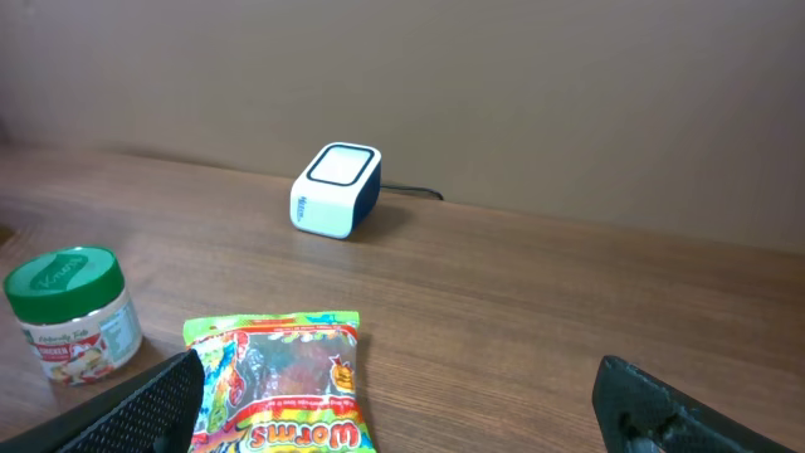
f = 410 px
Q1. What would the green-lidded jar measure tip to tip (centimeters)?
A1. 9.8

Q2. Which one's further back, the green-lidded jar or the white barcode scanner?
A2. white barcode scanner

